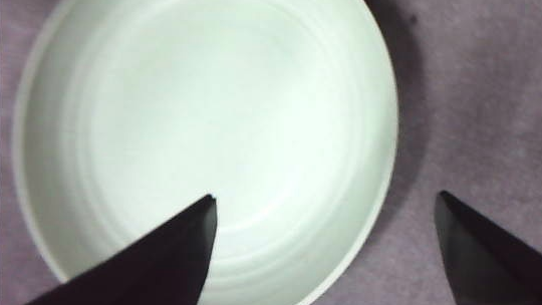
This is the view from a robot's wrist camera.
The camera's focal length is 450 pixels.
**quick check: the plate located at [214, 62] left or right of the tool tip**
To bring the tool in line with the plate located at [214, 62], nudge it left.

**Distance from the jaw tips to the plate located at [214, 62] along the approach axis, in inches? Roughly is fine.**
Looking down the gripper's axis, the fingertips are behind the plate located at [214, 62] by 5in.

